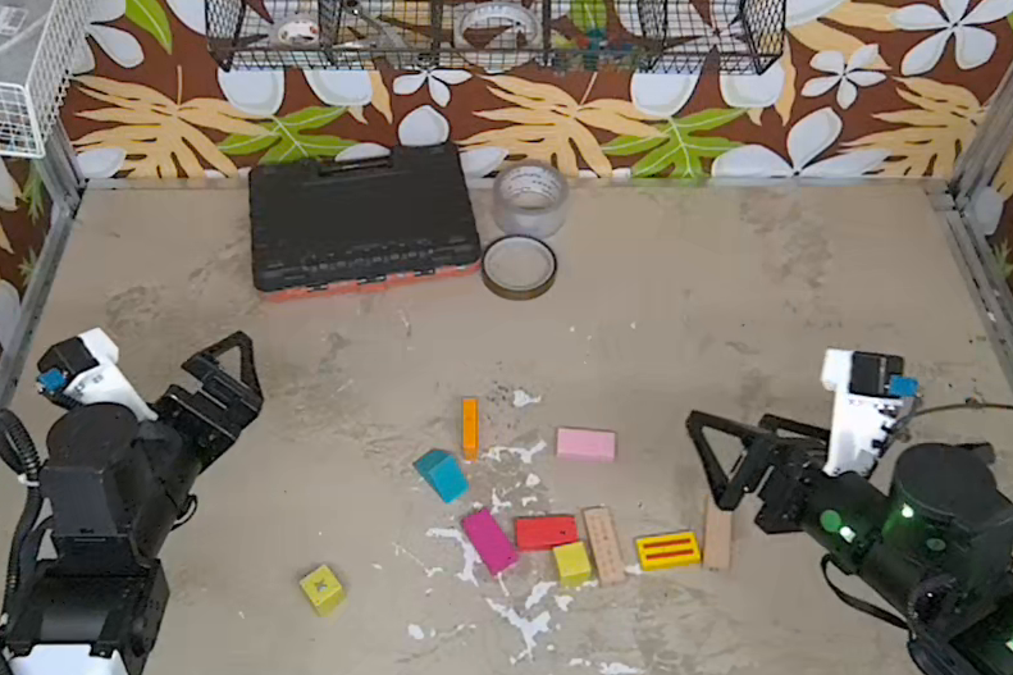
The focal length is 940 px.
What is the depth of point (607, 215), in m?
1.207
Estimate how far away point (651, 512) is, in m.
0.947
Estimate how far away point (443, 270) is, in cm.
110.2
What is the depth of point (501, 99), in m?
1.158
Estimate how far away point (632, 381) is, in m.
1.046
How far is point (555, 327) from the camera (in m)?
1.096
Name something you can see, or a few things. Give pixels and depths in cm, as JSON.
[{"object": "pink rectangular block", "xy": [575, 445], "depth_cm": 97.5}, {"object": "yellow green cube", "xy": [320, 587], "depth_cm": 87.0}, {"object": "brown tape roll", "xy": [521, 267], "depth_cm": 114.5}, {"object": "white tape roll in basket", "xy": [501, 28], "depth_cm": 109.8}, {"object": "teal triangular block", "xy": [448, 475], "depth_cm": 95.1}, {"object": "clear tape roll", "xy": [530, 195], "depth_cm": 121.4}]
